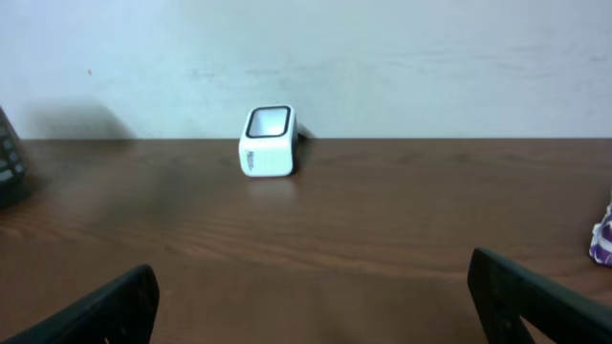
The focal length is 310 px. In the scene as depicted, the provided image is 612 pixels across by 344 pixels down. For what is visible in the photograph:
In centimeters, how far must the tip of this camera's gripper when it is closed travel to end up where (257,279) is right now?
25.4

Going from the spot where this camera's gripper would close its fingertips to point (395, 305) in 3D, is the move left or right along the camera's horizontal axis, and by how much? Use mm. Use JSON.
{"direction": "right", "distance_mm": 85}

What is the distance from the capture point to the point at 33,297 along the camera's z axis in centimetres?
34.1

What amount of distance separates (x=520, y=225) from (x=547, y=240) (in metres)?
0.029

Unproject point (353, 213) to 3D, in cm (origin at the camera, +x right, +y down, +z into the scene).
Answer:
(6.7, 5.7, 41.3)

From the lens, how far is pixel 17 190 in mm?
546

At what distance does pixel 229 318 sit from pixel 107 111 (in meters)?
0.676

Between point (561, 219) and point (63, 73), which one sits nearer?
point (561, 219)

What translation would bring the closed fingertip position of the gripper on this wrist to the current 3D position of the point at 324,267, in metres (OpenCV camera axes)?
(0.023, 0.070, 0.242)

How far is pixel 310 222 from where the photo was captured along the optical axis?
407 millimetres

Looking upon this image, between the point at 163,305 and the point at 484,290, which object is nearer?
the point at 484,290

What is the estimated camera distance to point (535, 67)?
0.484m

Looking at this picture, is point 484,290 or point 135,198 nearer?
point 484,290

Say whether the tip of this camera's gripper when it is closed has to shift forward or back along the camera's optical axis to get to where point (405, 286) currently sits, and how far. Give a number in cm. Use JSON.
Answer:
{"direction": "forward", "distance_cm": 20.8}

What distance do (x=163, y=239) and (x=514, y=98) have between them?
0.587 m

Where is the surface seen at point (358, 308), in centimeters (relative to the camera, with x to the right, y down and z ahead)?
(5.1, 12.8, 28.7)

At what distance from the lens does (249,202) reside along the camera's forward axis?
1.521 feet

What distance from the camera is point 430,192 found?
0.436m

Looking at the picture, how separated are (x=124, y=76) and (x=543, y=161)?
82.0 cm

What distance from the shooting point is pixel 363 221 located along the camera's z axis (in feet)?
1.302

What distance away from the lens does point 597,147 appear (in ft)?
1.612

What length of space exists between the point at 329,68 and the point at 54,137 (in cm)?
78.7

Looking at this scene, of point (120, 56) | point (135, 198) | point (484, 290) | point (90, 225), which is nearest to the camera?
point (484, 290)

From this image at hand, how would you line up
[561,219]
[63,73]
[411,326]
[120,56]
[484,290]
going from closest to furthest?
[484,290]
[411,326]
[561,219]
[120,56]
[63,73]

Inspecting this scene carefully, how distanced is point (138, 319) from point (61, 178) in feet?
2.239

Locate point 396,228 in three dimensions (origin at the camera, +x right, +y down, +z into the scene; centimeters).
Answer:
(11.3, 7.1, 37.7)

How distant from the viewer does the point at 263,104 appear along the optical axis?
0.636 meters
